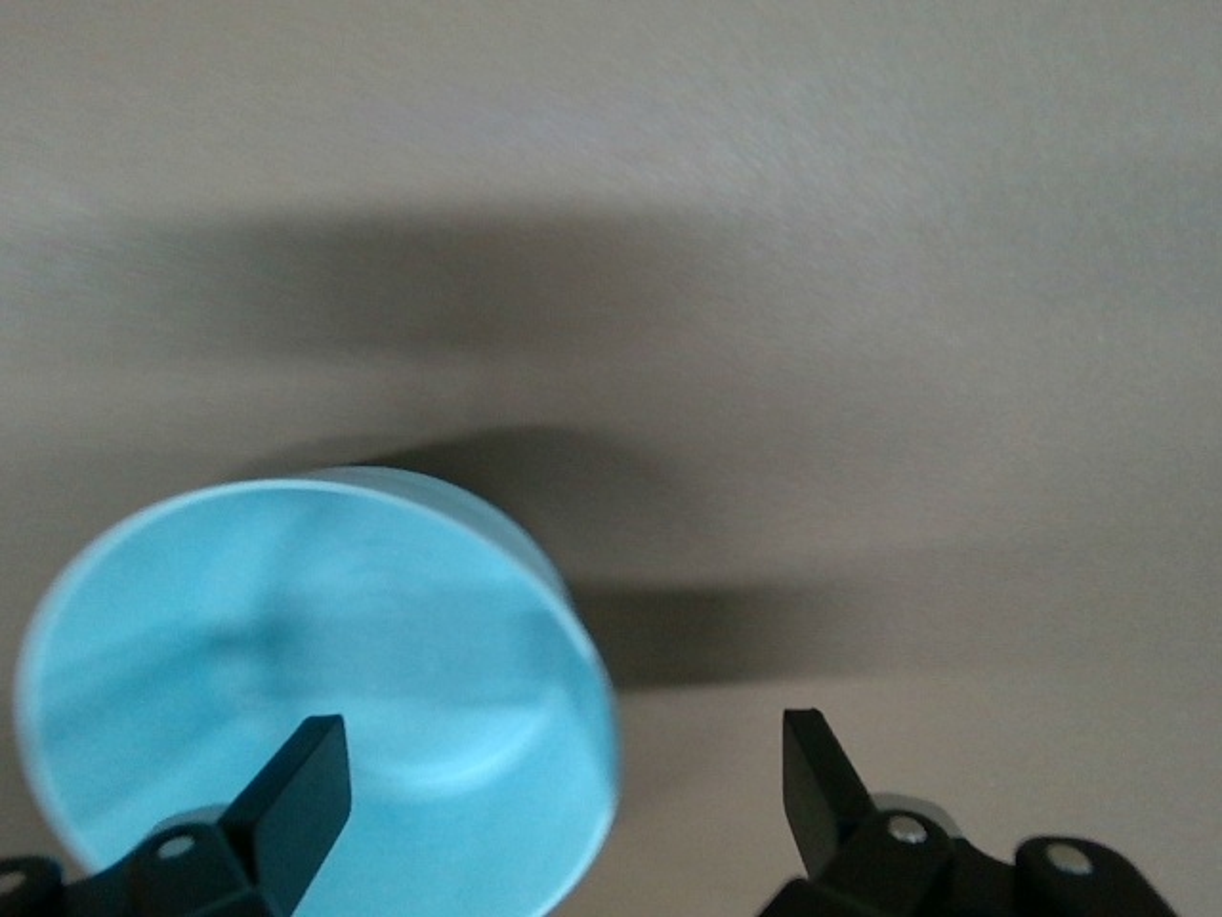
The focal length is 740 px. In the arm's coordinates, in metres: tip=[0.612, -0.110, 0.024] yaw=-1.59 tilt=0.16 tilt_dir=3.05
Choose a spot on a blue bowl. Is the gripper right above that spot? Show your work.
Blue bowl: pixel (287, 650)
Going straight down, the gripper lands at: (573, 667)
Error right in the picture ≈ -0.077 m
Error up in the picture ≈ 0.001 m
Picture right, in the arm's axes = (cos(yaw), sin(yaw)) = (cos(-1.59), sin(-1.59)) = (-0.019, -1.000)
Picture up, in the arm's axes = (-sin(yaw), cos(yaw)) = (1.000, -0.019)
Move = error right * picture right + error up * picture up = -0.077 * (-0.019, -1.000) + 0.001 * (1.000, -0.019) = (0.002, 0.077) m
New position = tip + move = (0.612, -0.110) + (0.002, 0.077) = (0.614, -0.033) m
Length of the move = sqrt(0.002^2 + 0.077^2) = 0.077 m
Lined up (within 0.02 m)? 0.077 >= 0.02, so no
